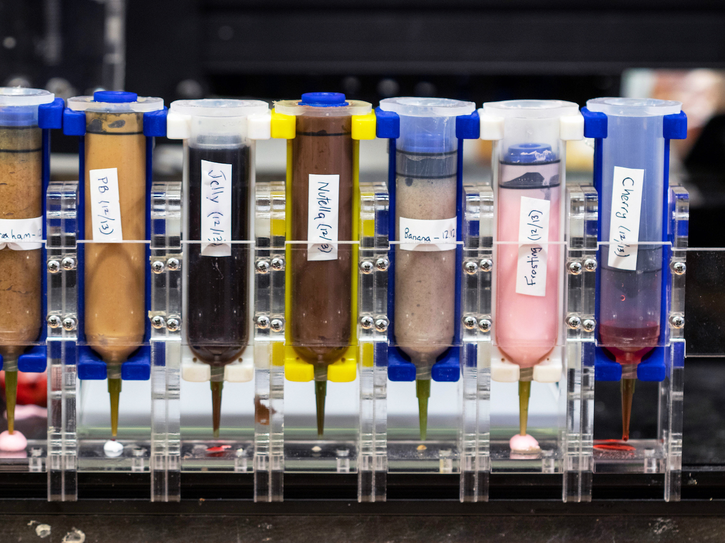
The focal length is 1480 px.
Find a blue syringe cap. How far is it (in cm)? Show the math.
Location: (323, 99)
Edge pixels: (300, 98), (345, 99)
Size in pixels = √((345 - 300)² + (99 - 98)²) = 45 px
Physical size ≈ 1.9 cm
Depth = focal length · physical size / size in pixels = 1480 · 1.9 / 45 = 62.5 cm
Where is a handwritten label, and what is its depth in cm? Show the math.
Location: (625, 218)
Edge pixels: (621, 268), (628, 168)
Size in pixels = √((628 - 621)² + (268 - 168)²) = 100 px
Physical size ≈ 4.2 cm
Depth = focal length · physical size / size in pixels = 1480 · 4.2 / 100 = 62.2 cm
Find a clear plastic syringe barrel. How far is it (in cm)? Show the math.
Location: (426, 224)
Edge pixels: (424, 376), (426, 98)
Size in pixels = √((426 - 424)² + (376 - 98)²) = 278 px
Physical size ≈ 11.5 cm
Depth = focal length · physical size / size in pixels = 1480 · 11.5 / 278 = 61.2 cm
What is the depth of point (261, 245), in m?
0.61
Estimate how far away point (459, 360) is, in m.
0.62
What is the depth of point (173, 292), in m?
0.61
